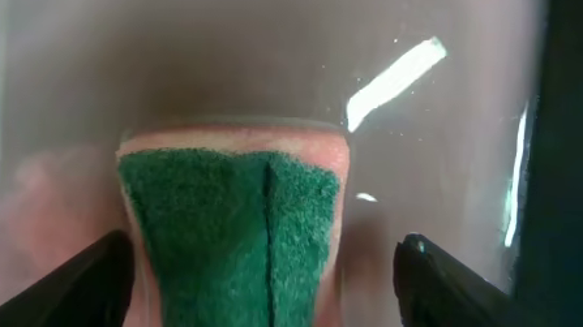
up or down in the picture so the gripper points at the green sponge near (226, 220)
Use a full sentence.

Per the wrist feed, pointing the jaws at the green sponge near (226, 220) needs a move up.

